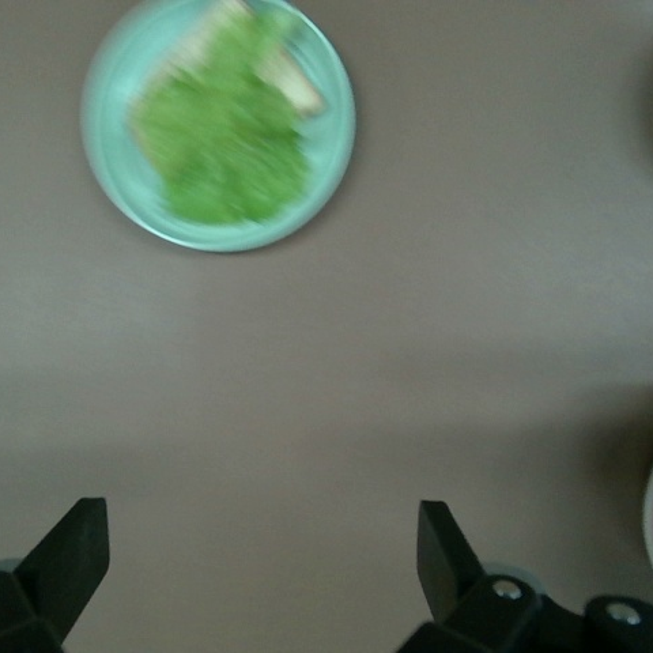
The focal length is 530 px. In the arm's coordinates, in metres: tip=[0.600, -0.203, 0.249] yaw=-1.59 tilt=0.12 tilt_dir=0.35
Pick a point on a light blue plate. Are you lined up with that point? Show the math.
Light blue plate: at (147, 33)
Going straight down, the gripper lands at: (297, 419)
Error right in the image: about -0.108 m
Error up in the image: about 0.299 m
Image right, in the arm's axes = (cos(yaw), sin(yaw)) = (cos(-1.59), sin(-1.59)) = (-0.019, -1.000)
Image up, in the arm's axes = (-sin(yaw), cos(yaw)) = (1.000, -0.019)
Move = error right * image right + error up * image up = -0.108 * (-0.019, -1.000) + 0.299 * (1.000, -0.019) = (0.301, 0.102) m
Goal = tip + move = (0.600, -0.203) + (0.301, 0.102) = (0.901, -0.101) m
Distance to move = sqrt(0.301^2 + 0.102^2) = 0.318 m
Lined up (within 0.02 m)? 0.318 >= 0.02, so no
